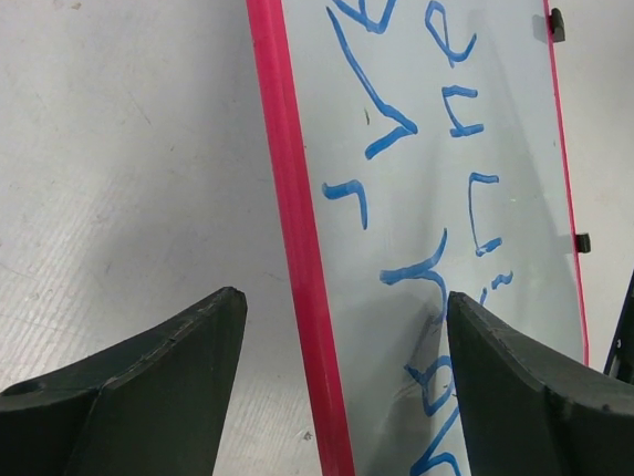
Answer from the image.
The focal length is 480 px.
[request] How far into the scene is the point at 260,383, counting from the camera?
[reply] About 0.270 meters.
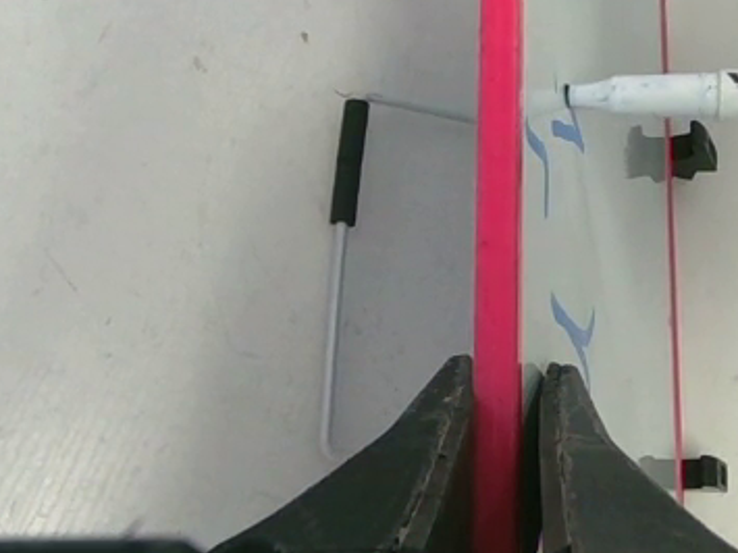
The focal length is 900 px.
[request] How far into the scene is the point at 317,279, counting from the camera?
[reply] About 0.371 meters.
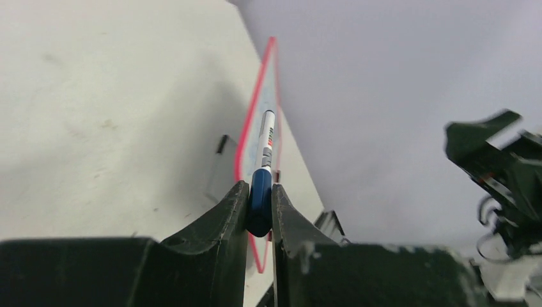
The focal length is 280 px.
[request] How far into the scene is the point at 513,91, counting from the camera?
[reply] About 0.667 meters.
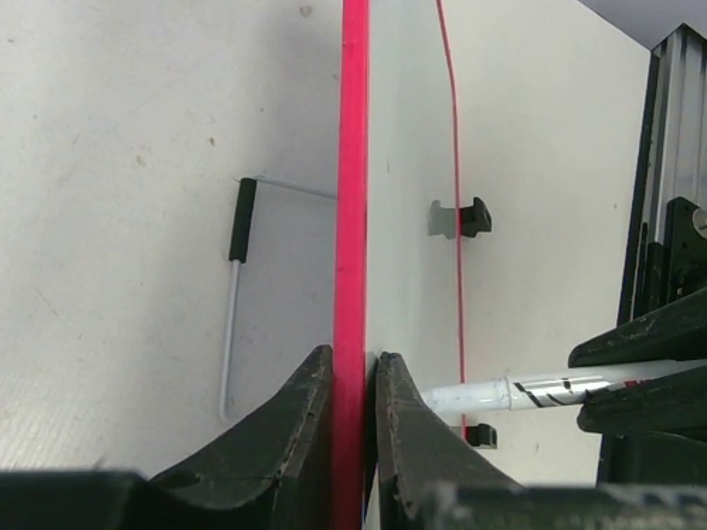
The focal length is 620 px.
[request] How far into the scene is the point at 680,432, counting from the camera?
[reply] About 0.164 meters.
